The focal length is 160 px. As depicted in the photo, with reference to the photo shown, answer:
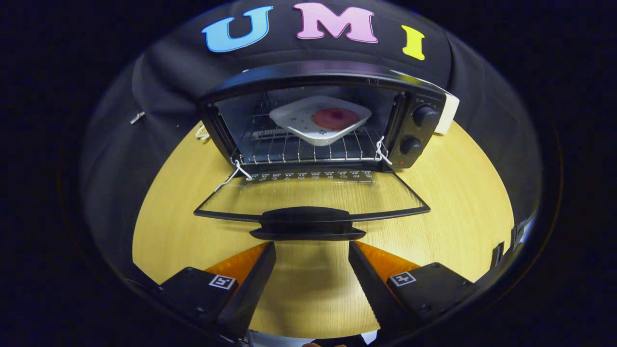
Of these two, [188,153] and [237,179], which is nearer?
[237,179]

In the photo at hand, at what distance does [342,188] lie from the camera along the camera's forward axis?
9.91 inches

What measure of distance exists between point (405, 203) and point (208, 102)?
32.7cm

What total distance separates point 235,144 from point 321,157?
0.132 m

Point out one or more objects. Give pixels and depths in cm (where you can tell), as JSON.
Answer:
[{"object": "black door handle", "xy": [307, 224]}, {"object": "wire rack", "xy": [309, 149]}, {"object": "round wooden table", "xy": [458, 192]}, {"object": "white square plate", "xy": [297, 117], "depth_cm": 25.0}]

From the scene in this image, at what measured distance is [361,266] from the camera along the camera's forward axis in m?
0.102

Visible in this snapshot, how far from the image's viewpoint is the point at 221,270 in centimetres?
8.0

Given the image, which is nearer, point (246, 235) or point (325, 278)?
point (325, 278)

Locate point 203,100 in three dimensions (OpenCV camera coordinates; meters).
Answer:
(-0.130, -0.109, 0.130)

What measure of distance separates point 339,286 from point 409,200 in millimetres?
189

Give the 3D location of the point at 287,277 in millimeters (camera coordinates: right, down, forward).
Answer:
(-33, 149, 170)

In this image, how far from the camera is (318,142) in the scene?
209 mm

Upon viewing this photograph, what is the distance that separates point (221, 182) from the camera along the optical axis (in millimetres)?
279

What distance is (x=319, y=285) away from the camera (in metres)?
0.161

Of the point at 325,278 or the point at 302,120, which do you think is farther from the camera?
the point at 302,120

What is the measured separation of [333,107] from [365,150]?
0.125m

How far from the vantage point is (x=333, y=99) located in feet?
0.960

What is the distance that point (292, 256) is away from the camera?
0.190 m
